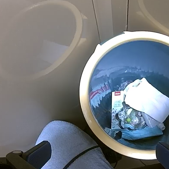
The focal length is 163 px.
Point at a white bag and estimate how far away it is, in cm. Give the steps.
Location: (149, 101)
Opposite edges: (130, 86), (167, 116)
Size in the image = sqrt((167 - 130)**2 + (116 - 86)**2) = 48 px
True size ~ 15.7 cm
Distance from the camera = focal length * true size / size in the image = 163 * 15.7 / 48 = 53.3 cm
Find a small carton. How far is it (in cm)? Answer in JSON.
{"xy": [116, 108], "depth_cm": 54.5}
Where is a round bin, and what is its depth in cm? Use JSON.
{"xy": [85, 98], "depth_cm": 33.8}
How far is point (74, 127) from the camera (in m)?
0.342
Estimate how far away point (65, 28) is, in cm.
26.2
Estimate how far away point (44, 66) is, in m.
0.265
